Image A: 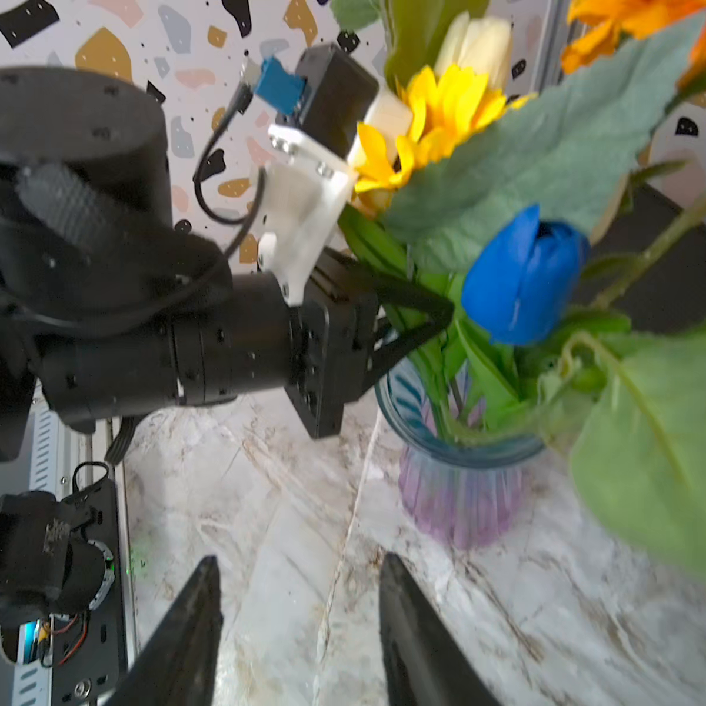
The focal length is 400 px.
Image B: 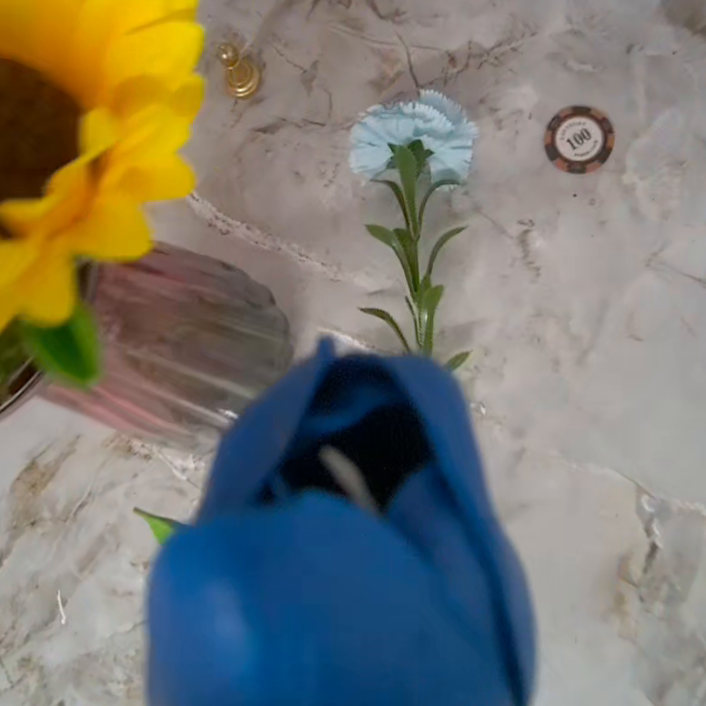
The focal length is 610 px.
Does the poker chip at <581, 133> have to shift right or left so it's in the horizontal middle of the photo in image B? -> Left.
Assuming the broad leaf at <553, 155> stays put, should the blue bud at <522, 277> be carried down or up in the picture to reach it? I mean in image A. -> Up.
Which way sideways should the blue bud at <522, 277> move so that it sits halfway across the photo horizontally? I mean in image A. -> Left.
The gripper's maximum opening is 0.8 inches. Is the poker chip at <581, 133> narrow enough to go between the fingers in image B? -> No.
